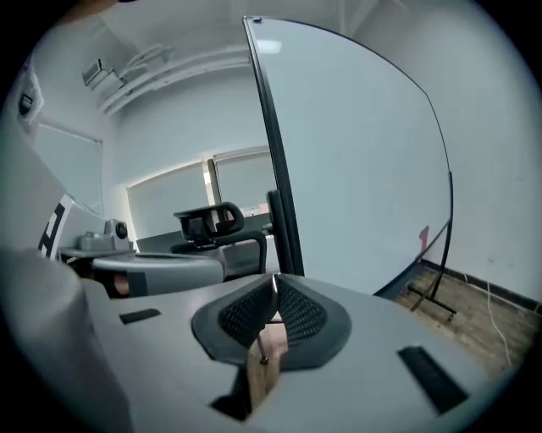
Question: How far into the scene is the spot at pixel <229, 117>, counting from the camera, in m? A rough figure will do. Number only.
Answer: 1.21

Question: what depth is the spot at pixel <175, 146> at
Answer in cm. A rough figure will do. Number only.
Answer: 117

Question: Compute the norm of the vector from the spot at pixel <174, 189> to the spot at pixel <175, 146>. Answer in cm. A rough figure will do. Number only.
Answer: 51

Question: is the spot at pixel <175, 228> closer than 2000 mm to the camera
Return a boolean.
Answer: True

